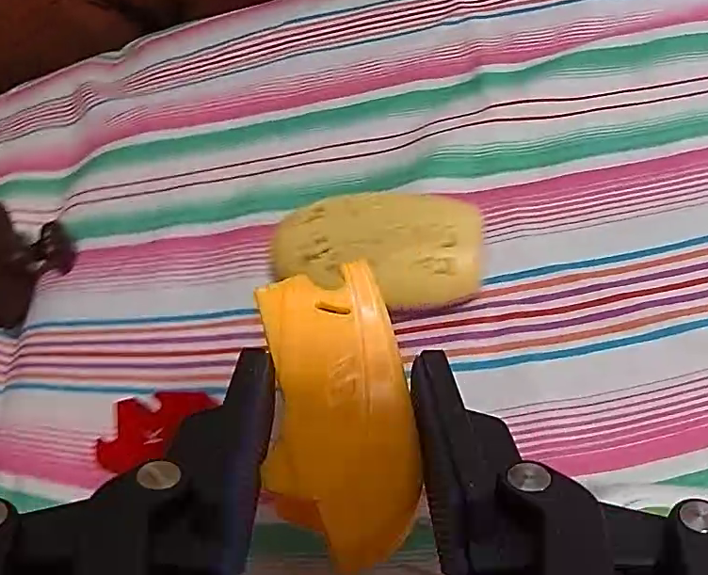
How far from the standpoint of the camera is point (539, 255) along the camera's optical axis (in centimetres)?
19.1

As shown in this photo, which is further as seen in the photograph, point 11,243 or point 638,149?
point 11,243

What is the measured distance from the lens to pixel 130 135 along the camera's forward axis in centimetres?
28.5

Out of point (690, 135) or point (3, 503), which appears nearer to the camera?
point (3, 503)

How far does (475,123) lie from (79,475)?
0.679ft

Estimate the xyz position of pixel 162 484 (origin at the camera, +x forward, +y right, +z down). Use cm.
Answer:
(7.8, -2.7, 2.9)

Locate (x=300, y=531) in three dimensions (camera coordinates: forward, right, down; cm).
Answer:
(16.3, -1.5, 7.4)

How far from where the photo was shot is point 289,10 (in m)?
0.304

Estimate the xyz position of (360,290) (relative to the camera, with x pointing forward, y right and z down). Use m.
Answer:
(0.128, 0.001, 0.001)

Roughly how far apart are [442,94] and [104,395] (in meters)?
0.189

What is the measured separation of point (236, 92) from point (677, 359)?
234 millimetres

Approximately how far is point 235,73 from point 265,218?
0.350 feet

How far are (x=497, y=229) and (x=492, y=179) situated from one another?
0.023 metres

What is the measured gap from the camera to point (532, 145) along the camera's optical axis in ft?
0.704

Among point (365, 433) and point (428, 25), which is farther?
point (428, 25)

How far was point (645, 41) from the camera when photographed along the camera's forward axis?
0.223m

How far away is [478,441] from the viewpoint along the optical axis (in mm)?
94

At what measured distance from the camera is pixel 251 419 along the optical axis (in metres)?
0.098

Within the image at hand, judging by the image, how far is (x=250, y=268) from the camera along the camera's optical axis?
0.725 ft

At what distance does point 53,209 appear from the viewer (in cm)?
28.8

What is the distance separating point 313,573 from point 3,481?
0.137 meters

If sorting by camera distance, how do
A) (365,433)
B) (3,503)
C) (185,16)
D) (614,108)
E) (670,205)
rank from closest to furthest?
(3,503), (365,433), (670,205), (614,108), (185,16)

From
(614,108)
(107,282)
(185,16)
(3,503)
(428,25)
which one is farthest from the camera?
(185,16)
